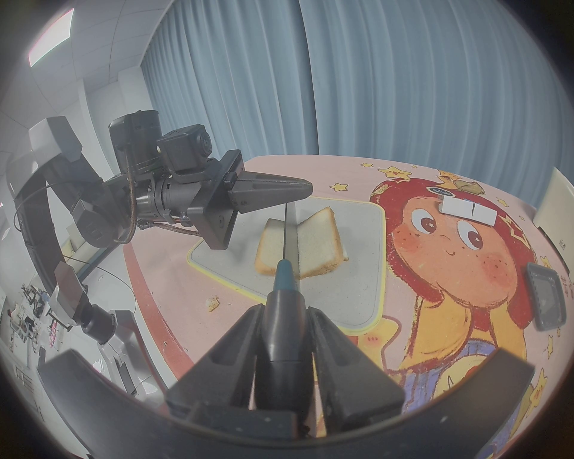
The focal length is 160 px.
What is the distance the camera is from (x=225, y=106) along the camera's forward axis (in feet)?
3.615

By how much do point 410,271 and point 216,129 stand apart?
1.827 meters

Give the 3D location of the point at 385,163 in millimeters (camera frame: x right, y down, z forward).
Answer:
(273, -185, 367)

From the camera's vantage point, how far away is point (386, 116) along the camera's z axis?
0.612 meters

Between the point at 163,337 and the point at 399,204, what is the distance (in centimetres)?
37.2

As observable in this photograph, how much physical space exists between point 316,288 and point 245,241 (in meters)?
0.118

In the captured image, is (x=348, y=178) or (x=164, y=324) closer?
(x=164, y=324)

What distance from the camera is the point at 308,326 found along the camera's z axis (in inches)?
2.81

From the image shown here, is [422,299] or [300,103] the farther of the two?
[300,103]

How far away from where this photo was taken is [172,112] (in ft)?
5.039

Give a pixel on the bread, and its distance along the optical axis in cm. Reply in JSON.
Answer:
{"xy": [316, 241], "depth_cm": 16.7}

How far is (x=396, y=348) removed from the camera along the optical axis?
8.8 cm

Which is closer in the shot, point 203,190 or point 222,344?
point 222,344

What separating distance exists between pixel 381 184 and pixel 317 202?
0.499ft

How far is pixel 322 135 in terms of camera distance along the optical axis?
832 millimetres

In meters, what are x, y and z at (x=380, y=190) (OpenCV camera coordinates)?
(0.176, -0.073, 0.261)

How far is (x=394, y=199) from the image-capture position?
23.5 centimetres

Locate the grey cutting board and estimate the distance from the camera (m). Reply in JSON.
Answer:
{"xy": [358, 280], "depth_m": 0.140}

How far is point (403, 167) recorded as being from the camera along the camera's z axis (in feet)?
1.088
